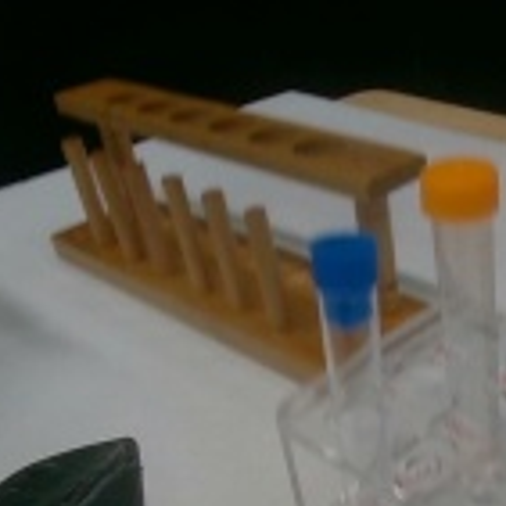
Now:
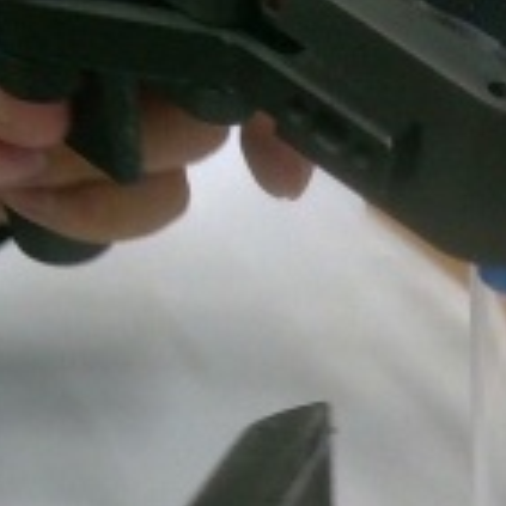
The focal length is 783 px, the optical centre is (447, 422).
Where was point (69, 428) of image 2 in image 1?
out of view
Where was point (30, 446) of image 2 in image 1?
out of view
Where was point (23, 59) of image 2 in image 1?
moved
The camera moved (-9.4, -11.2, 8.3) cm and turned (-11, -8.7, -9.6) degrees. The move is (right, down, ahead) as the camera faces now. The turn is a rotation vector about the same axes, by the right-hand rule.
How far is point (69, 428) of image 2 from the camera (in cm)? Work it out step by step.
Same point in image 1: out of view, so can't triangulate
Estimated depth ≈ 28.9 cm
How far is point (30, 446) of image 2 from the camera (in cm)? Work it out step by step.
Same point in image 1: out of view, so can't triangulate
Estimated depth ≈ 28.4 cm
